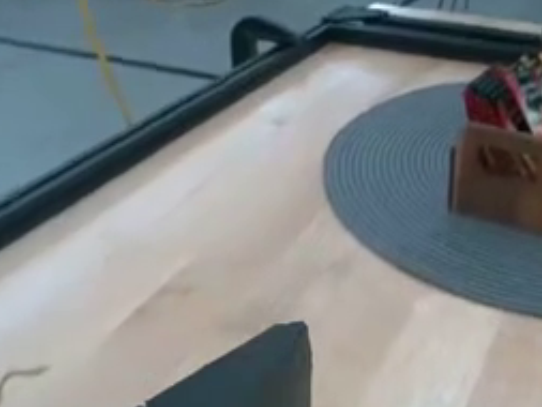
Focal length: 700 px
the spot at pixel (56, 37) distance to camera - 374.2 cm
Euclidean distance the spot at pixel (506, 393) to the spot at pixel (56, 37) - 371.6 cm
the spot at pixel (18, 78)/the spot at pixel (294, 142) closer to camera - the spot at pixel (294, 142)
